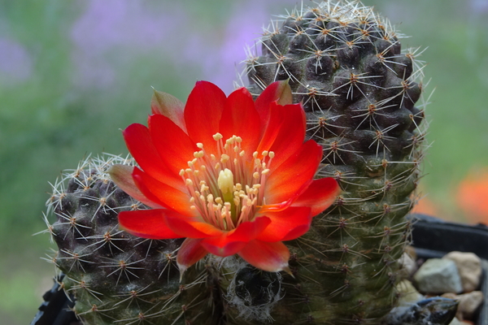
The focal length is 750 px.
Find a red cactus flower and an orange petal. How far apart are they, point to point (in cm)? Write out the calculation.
Red cactus flower: pixel (225, 175), depth ≈ 11.6 cm
Orange petal: pixel (204, 114), depth ≈ 11.9 cm
Offset across the image ≈ 1.0 cm
Depth offset = 11.9 - 11.6 = 0.3 cm
Straight-line distance = sqrt(offset across the image^2 + depth offset^2) = sqrt(1.0^2 + 0.3^2) = 1.0 cm
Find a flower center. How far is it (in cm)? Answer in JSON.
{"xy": [227, 183], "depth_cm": 11.6}
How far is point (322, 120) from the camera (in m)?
0.123
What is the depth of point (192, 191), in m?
0.116
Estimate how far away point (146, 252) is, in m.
0.123
